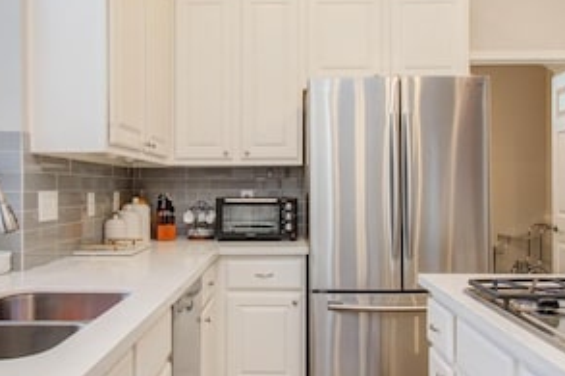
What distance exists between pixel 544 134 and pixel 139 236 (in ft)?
13.5

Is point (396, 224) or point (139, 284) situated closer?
point (139, 284)

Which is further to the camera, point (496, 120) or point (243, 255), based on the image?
point (496, 120)

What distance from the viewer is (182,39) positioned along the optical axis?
2.92 metres

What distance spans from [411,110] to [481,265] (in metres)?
0.82

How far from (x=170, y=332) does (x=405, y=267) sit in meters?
1.31

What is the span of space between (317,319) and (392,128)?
40.1 inches

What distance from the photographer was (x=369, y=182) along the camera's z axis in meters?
2.51

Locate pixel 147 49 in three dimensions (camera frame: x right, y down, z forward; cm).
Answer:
(-66, -68, 242)

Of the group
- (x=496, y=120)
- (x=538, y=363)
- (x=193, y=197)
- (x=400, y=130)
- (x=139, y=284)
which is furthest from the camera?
(x=496, y=120)

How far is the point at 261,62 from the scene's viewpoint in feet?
9.63

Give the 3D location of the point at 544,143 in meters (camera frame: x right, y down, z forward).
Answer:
(2.54, -0.44, 5.01)

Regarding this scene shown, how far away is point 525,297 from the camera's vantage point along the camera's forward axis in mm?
1367

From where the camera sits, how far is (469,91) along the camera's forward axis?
8.21 ft

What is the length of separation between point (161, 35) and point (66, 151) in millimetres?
1039

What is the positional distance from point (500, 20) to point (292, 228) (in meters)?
1.86

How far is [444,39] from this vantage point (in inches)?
114

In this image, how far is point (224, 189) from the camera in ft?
10.6

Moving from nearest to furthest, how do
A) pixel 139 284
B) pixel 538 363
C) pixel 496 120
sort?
pixel 538 363 → pixel 139 284 → pixel 496 120

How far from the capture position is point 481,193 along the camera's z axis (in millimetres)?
2501

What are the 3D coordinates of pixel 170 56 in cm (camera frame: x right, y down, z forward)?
(-66, -77, 290)

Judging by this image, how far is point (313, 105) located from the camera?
252 centimetres

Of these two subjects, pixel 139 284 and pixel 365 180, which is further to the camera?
pixel 365 180
